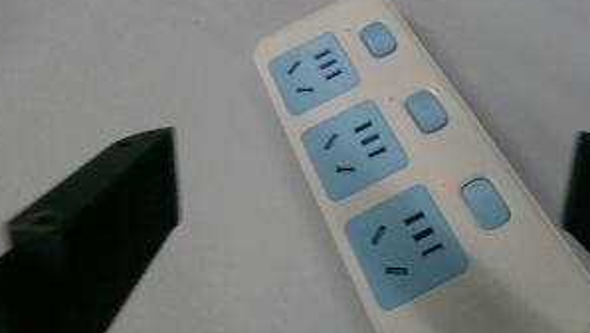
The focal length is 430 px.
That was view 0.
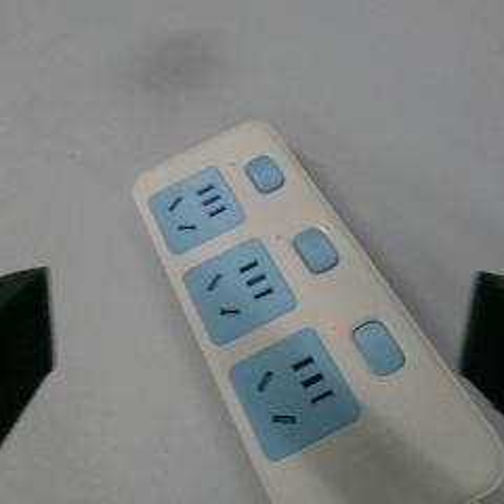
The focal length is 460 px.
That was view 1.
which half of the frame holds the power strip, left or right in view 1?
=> right
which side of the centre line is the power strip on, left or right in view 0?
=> right
